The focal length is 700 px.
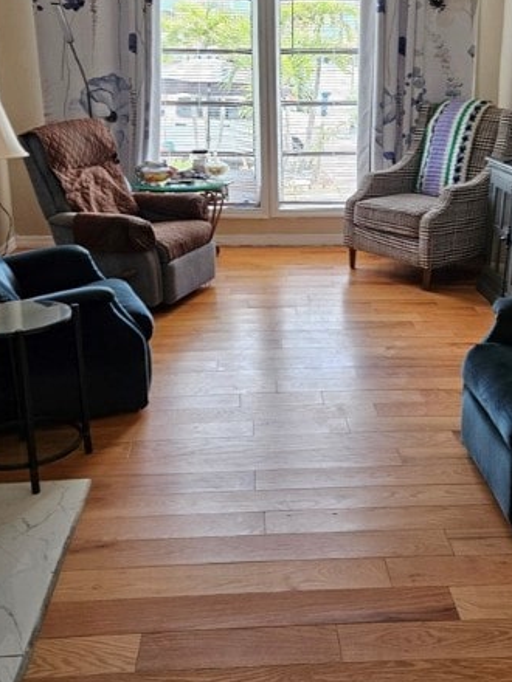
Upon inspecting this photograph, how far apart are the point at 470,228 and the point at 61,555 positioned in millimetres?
3115

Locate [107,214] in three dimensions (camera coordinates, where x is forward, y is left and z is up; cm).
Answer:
(406, 86, 74)

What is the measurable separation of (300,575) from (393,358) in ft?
5.16

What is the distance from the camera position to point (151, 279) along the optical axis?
13.2 ft

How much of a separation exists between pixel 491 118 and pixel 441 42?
2.58 ft

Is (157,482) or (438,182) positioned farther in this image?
(438,182)

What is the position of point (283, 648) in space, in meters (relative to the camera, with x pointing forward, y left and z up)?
(1.91, -0.07, -0.78)

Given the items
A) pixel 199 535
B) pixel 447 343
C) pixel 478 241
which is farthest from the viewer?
pixel 478 241

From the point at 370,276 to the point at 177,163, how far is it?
1696 millimetres

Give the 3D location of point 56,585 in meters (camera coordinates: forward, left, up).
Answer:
(2.14, 0.57, -0.69)

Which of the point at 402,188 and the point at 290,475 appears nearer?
the point at 290,475

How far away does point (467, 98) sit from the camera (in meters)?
4.85

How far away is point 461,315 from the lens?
13.2ft

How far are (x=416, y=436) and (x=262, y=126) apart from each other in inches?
121

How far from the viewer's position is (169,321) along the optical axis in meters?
4.04

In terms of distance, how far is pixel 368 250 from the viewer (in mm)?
4626

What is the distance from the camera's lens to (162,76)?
499cm

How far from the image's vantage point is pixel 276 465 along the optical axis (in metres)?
2.67

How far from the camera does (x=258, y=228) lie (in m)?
5.43

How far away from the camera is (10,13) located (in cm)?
477

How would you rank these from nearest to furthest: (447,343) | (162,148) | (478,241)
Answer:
1. (447,343)
2. (478,241)
3. (162,148)

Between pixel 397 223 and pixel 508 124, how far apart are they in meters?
0.93

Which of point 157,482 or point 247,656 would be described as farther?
point 157,482
